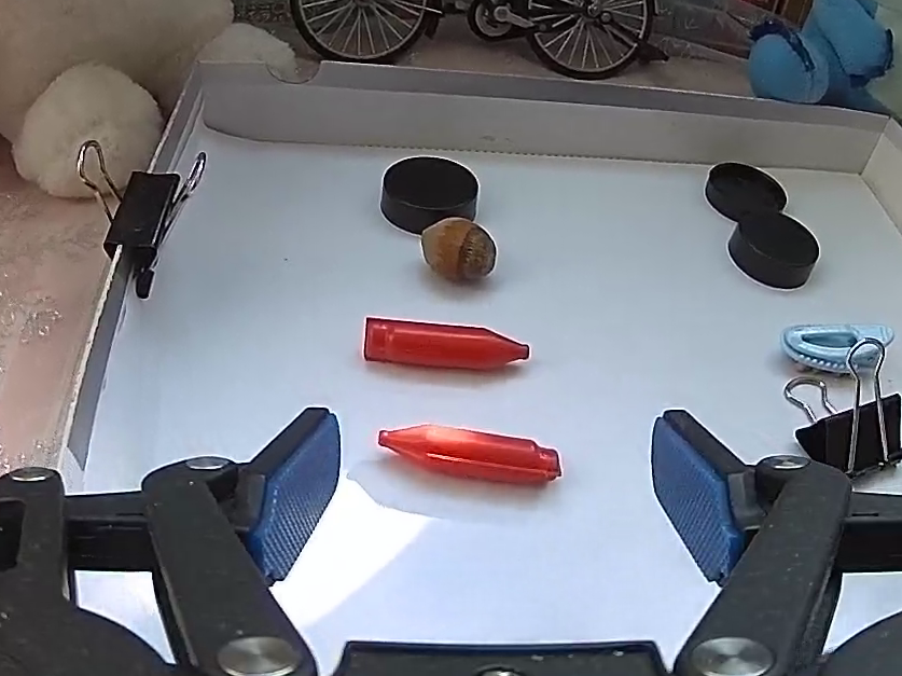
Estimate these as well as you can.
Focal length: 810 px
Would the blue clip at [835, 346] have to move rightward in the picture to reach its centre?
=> no
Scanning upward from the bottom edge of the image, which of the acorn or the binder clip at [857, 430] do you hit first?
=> the binder clip
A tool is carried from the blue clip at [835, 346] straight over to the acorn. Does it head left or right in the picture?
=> left
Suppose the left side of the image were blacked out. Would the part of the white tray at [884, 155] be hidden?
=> no
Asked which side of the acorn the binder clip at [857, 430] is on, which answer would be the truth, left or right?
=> right
